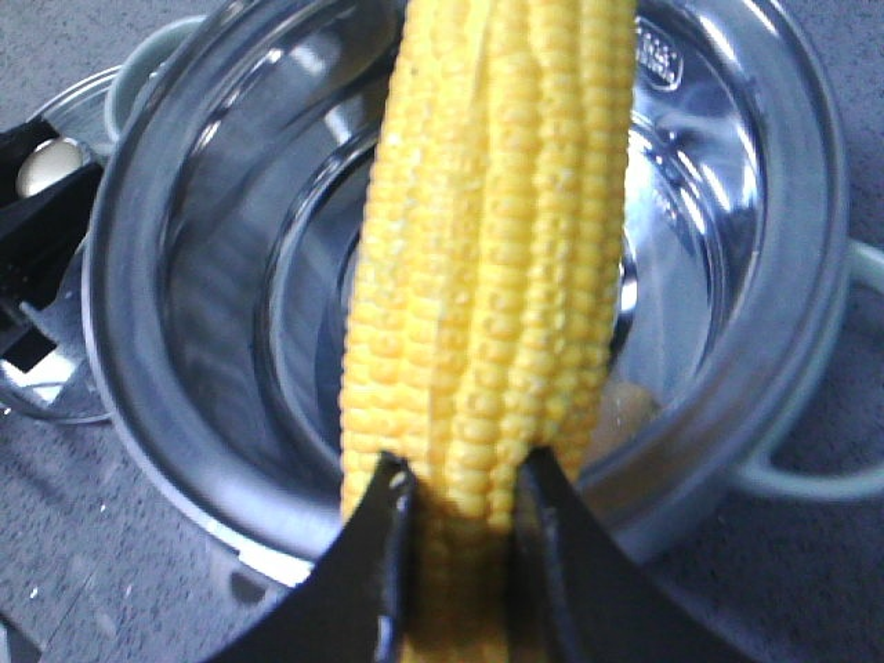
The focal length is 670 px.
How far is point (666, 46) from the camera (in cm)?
23.5
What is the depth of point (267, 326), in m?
0.289
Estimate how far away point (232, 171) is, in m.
0.271
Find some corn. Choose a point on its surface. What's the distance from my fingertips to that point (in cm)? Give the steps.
Where the fingertips would meet: at (451, 500), depth: about 11.7 cm
Corn: at (484, 304), depth: about 9.4 cm
Ahead = object depth - fingertip depth = 9.4 - 11.7 = -2.3 cm
Right of the fingertips: about 0.4 cm
Down from the fingertips: about -3.4 cm
Distance = sqrt(ahead^2 + right^2 + down^2) = sqrt((-2.3)^2 + 0.4^2 + (-3.4)^2) = 4.1 cm
